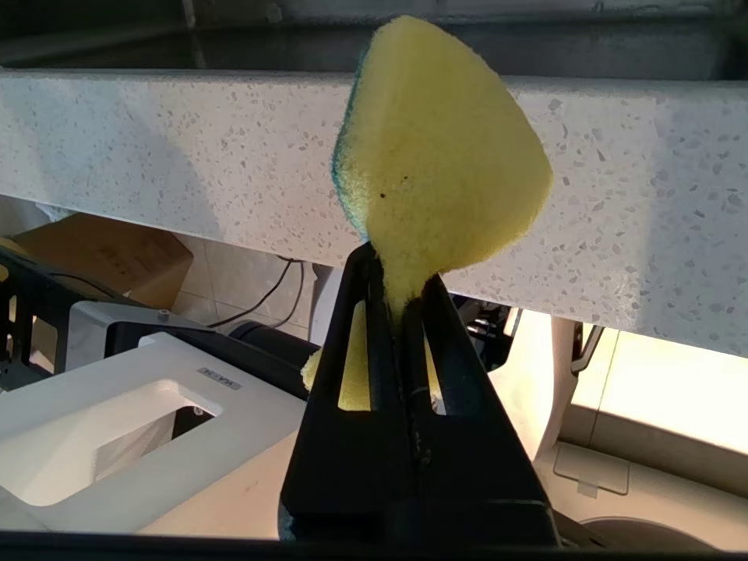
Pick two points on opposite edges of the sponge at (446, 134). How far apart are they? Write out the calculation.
True size: about 5.4 cm
Opposite edges: (343, 203), (510, 93)
Size in pixels = sqrt((510 - 343)^2 + (203 - 93)^2) = 200 px
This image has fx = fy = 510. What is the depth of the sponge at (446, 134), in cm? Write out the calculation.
Distance = focal length * true size / size in pixels = 510 * 5.4 / 200 = 13.8 cm
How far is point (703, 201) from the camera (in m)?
0.18
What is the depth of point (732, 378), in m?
1.01
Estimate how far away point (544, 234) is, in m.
0.22
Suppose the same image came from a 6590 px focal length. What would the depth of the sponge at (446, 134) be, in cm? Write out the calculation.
Distance = focal length * true size / size in pixels = 6590 * 5.4 / 200 = 177.9 cm
